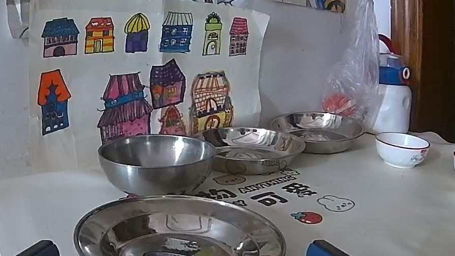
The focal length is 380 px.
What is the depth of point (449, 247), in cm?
28.3
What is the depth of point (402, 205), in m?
0.378
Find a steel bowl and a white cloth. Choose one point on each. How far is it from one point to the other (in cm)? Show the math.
Steel bowl: at (151, 243), depth ≈ 31.1 cm
White cloth: at (418, 218), depth ≈ 34.6 cm
Offset across the image ≈ 27.6 cm
Depth offset = 34.6 - 31.1 = 3.5 cm
Total distance = √(offset across the image² + depth offset²) = √(27.6² + 3.5²) = 27.8 cm
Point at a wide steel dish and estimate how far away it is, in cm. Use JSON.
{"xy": [242, 147], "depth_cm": 55.5}
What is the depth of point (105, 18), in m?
0.480
